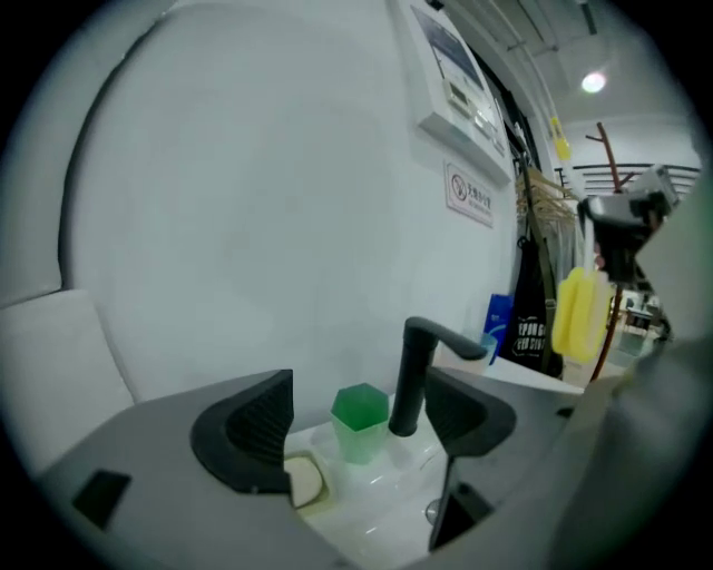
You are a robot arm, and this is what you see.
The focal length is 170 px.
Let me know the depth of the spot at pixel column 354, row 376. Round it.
Seen from the camera, the spot at pixel column 354, row 376 lies at a depth of 27 cm.
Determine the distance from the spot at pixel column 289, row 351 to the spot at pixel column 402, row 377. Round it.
From the spot at pixel column 289, row 351 to the spot at pixel column 402, row 377 it is 16 cm.
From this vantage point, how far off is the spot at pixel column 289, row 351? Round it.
In camera coordinates, the spot at pixel column 289, row 351 has a depth of 21 cm.
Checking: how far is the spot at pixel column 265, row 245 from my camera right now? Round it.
The picture puts the spot at pixel column 265, row 245 at a depth of 18 cm.
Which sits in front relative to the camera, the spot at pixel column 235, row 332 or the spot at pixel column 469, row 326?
Of the spot at pixel column 235, row 332 and the spot at pixel column 469, row 326, the one in front from the camera's view is the spot at pixel column 235, row 332.
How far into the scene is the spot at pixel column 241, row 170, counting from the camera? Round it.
The estimated depth of the spot at pixel column 241, row 170 from the camera is 15 cm.
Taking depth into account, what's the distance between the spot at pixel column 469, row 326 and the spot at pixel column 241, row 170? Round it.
Taking depth into account, the spot at pixel column 469, row 326 and the spot at pixel column 241, row 170 are 59 cm apart.
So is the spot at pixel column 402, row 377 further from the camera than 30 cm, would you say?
No
